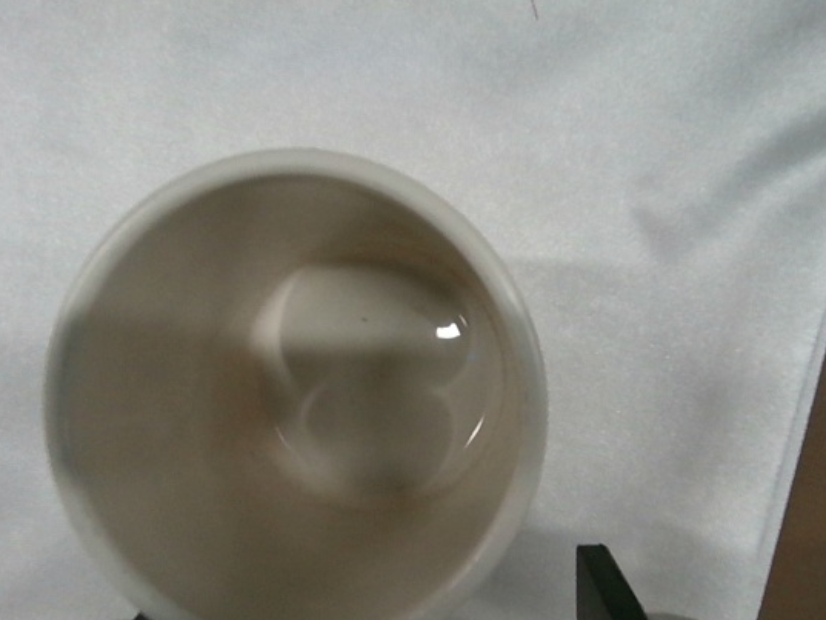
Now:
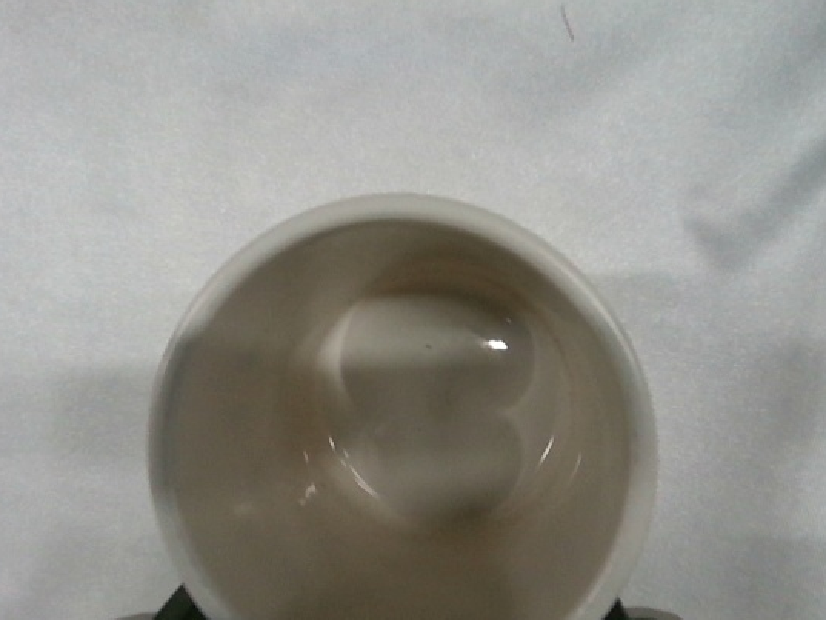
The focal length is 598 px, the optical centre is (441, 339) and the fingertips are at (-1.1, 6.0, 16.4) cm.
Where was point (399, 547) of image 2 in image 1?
[326, 516]
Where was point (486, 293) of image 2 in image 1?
[429, 270]
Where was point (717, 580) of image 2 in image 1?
[629, 565]
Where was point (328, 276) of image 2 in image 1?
[260, 236]
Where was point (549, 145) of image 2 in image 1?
[505, 122]
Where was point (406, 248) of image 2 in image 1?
[346, 209]
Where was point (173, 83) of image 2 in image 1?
[133, 26]
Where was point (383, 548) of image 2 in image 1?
[310, 517]
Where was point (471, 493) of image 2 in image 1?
[400, 467]
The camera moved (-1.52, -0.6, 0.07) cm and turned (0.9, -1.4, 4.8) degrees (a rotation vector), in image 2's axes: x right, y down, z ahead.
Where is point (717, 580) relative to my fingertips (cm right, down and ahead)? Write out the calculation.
Match in image 1: (629, 565)
Lens distortion: small
Without the rotation = (629, 565) rotated by (-0.9, 1.4, -4.8) degrees = (665, 560)
Shift in x = 665 - 717 = -52 px
Pixels from centre = 665 - 441 = 224 px
Depth = (focal length * move right - pixels from centre * move ahead) / shift = (598 * (-1.52) - 224 * 0.07) / (-52) = (-908.96 - 15.68) / (-52) = -924.64 / (-52) = 17.8 cm
Right of the camera ~ 8.3 cm
Down from the camera ~ 7.3 cm
From the fingertips = (right, down, depth) - fingertips = (8.3, 7.3, 17.8) - (-1.1, 6.0, 16.4) = (9.4, 1.3, 1.4) cm
Between the fingers? no
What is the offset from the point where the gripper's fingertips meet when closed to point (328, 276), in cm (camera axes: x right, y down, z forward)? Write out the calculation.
Match in image 1: (260, 236)
Lens distortion: small
Without the rotation = (260, 236) rotated by (-0.9, 1.4, -4.8) degrees = (269, 261)
Shift in x = 269 - 328 = -59 px
Pixels from centre = 269 - 441 = -172 px
Depth = (focal length * move right - pixels from centre * move ahead) / shift = (598 * (-1.52) - (-172) * 0.07) / (-59) = (-908.96 - (-12.04)) / (-59) = -896.92 / (-59) = 15.2 cm
Right of the camera = (x - centre x) * depth / focal length = (328 - 441) * 15.2 / 598 = -2.9 cm
Down from the camera = (y - centre y) * depth / focal length = (276 - 339) * 15.2 / 598 = -1.6 cm
From the fingertips = (right, down, depth) - fingertips = (-2.9, -1.6, 15.2) - (-1.1, 6.0, 16.4) = (-1.8, -7.6, -1.2) cm
Between the fingers? no
